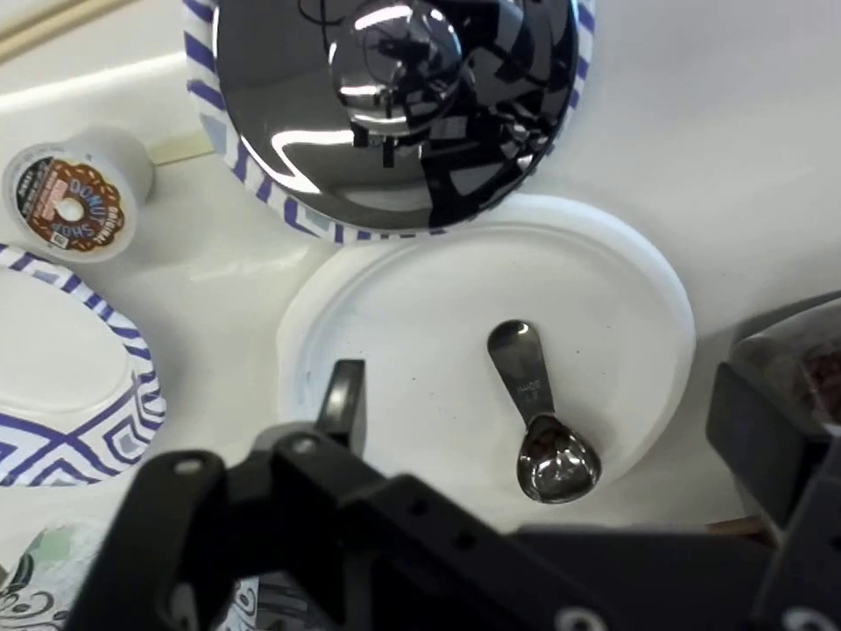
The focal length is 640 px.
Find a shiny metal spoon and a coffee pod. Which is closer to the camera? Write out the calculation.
Shiny metal spoon: at (556, 461), depth ≈ 36.6 cm
Coffee pod: at (78, 182), depth ≈ 25.2 cm
Comparison: 25.2 < 36.6
Answer: coffee pod
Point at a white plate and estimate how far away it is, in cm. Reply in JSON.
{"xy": [400, 305], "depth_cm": 33.5}
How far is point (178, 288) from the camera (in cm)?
32.6
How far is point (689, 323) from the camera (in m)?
0.34
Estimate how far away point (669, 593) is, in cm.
8.4
